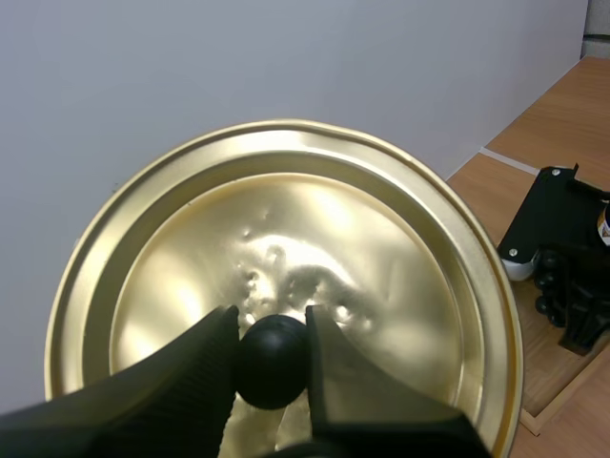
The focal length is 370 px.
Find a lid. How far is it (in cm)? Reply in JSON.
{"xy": [270, 217], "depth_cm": 14.8}
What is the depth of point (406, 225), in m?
0.144
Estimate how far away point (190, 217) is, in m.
0.150
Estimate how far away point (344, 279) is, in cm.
14.3
